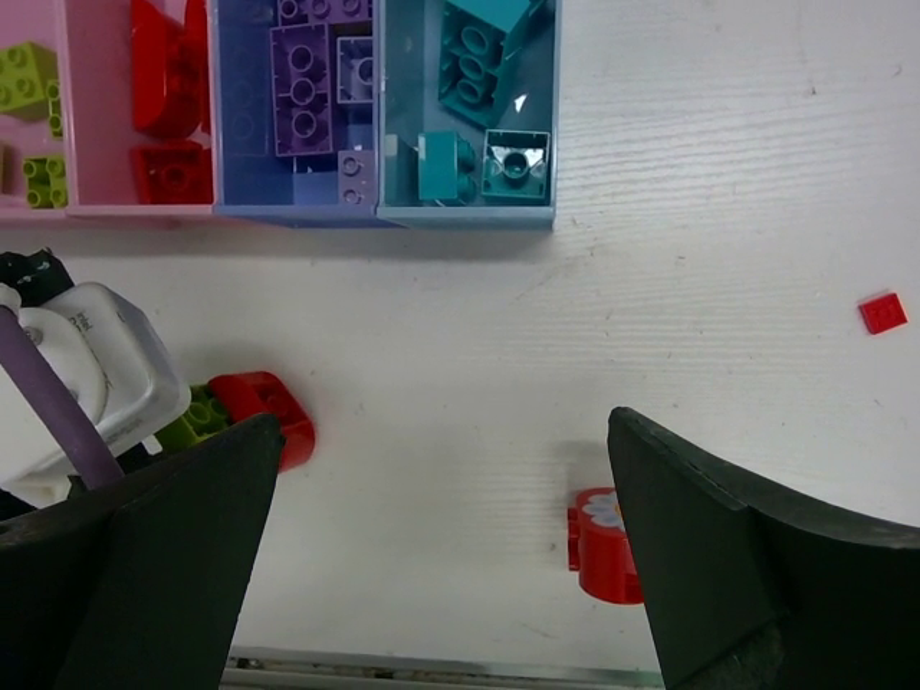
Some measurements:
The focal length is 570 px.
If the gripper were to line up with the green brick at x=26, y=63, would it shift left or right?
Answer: left
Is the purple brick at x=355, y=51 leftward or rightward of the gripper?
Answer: left
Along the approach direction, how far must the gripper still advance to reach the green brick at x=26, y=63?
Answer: roughly 9.4 in
